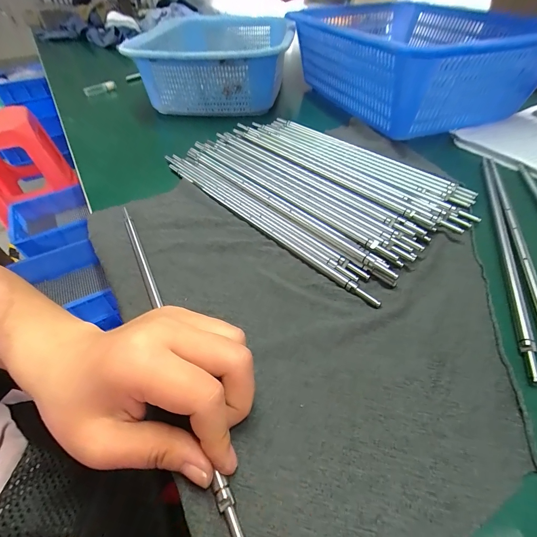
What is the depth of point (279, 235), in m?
0.276
